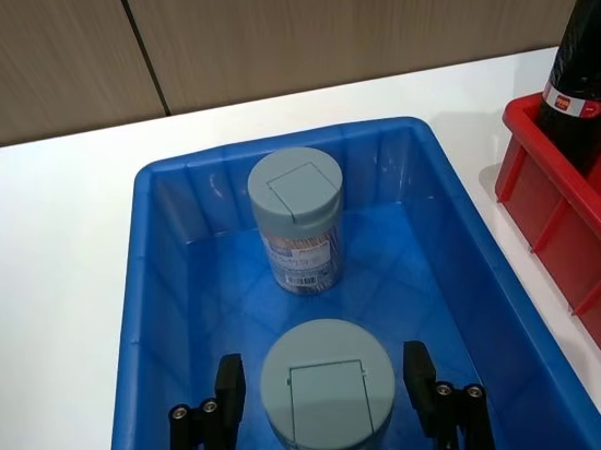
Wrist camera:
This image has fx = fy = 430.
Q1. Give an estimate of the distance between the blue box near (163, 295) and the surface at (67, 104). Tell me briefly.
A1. From the blue box near (163, 295) to the surface at (67, 104) it is 9.8 inches.

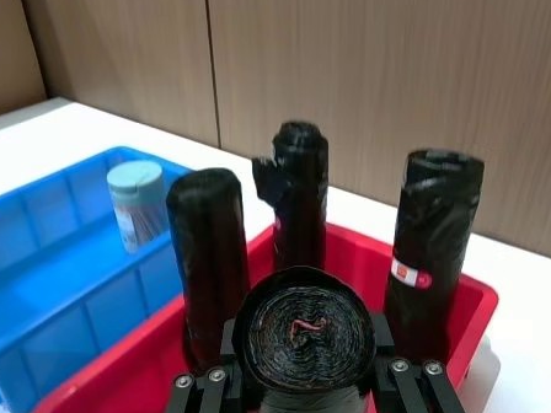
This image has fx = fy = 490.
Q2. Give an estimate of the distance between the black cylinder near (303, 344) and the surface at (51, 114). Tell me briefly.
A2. From the black cylinder near (303, 344) to the surface at (51, 114) it is 30.3 inches.

